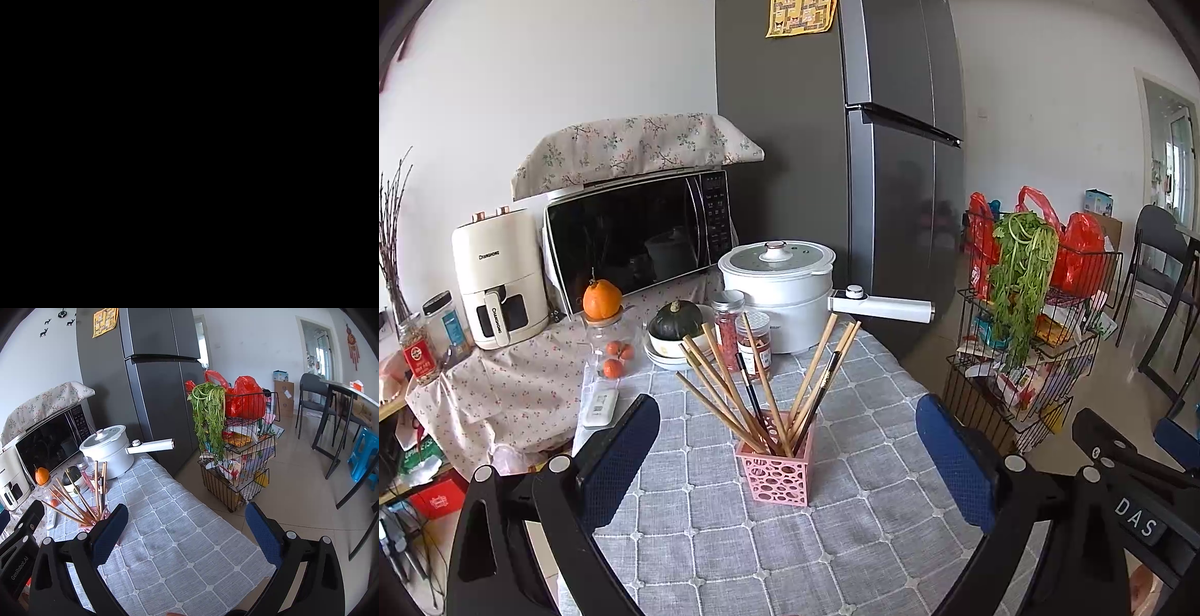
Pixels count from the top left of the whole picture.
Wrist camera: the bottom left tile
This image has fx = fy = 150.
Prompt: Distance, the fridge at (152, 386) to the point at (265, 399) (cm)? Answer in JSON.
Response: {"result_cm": 54.4}

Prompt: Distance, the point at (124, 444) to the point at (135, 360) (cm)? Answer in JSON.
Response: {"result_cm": 41.5}

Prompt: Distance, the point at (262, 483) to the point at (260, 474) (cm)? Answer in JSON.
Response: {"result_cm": 10.9}

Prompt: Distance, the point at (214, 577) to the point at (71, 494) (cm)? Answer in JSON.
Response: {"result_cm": 63.2}

